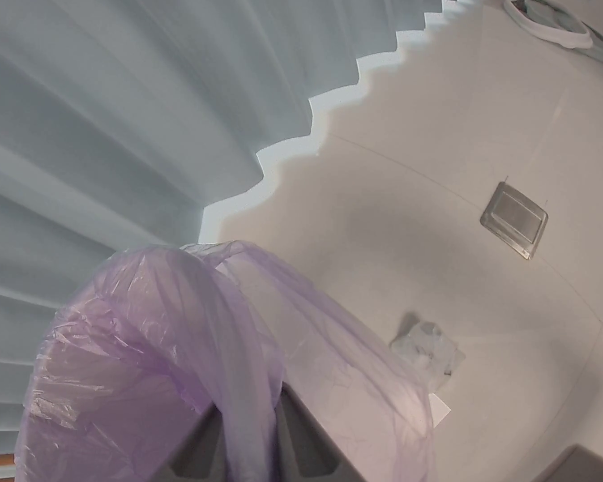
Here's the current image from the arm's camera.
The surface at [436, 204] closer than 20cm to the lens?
no
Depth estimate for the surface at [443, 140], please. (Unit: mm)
463mm
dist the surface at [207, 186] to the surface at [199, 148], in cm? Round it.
11cm
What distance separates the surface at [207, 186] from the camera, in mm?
487mm
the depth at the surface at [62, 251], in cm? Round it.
28cm
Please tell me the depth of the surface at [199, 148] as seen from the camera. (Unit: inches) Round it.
15in
